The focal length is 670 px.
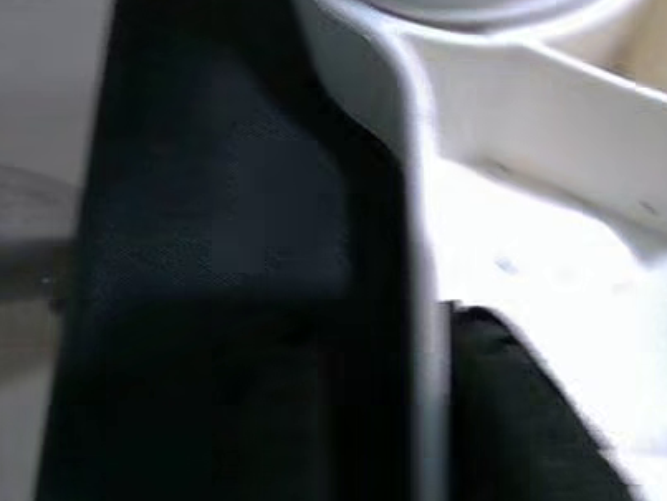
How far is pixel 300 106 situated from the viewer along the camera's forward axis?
140 millimetres

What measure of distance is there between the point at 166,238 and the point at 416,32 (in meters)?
0.059

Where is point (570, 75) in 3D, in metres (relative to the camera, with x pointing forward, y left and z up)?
(0.116, -0.041, 0.030)

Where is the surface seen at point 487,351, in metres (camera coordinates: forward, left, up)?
(0.077, -0.018, -0.012)

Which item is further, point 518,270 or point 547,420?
point 518,270

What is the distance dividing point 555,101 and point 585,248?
3.5 centimetres

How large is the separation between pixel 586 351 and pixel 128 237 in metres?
0.094

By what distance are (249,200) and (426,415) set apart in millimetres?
67

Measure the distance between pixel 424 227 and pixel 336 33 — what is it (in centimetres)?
4.1

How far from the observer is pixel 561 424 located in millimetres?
69

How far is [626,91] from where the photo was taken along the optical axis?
118 mm

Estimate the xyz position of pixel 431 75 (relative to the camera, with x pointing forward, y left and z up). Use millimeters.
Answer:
(117, -17, 31)

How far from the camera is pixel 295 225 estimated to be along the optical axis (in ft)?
0.426

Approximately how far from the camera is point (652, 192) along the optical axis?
137 mm

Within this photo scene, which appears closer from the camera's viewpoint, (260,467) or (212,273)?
(260,467)

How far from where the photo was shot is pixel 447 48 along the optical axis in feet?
0.364

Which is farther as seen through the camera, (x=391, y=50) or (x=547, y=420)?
(x=391, y=50)

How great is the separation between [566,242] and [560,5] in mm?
51

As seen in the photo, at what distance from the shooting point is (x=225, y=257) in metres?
0.127

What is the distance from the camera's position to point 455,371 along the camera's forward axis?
3.06 inches

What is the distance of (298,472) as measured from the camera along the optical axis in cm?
6.7
